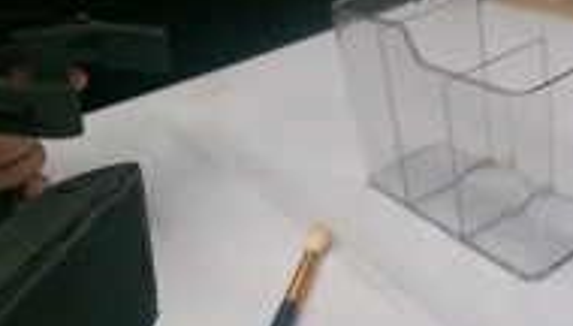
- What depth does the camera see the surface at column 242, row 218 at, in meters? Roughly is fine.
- 0.36m
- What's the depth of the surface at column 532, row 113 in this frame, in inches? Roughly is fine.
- 9in
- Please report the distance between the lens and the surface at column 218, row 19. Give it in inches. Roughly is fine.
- 42in
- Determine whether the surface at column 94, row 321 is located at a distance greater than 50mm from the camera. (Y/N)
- Y
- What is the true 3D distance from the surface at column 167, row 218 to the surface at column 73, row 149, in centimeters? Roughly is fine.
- 14cm
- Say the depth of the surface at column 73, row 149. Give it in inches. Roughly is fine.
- 19in
